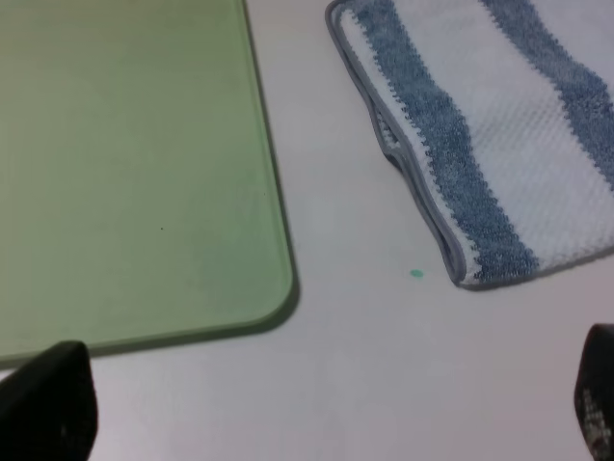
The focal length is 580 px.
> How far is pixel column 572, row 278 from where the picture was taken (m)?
About 0.418 m
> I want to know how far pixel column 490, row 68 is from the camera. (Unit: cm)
About 51.9 cm
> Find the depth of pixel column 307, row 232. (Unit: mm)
About 431 mm
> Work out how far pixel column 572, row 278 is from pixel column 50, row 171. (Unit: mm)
About 392 mm
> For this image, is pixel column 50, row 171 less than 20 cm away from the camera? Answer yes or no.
No
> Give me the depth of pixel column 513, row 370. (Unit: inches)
About 14.8 in
